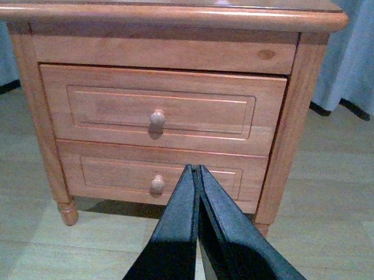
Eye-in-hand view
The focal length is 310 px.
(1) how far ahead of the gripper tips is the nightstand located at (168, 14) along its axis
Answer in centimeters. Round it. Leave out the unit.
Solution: 33
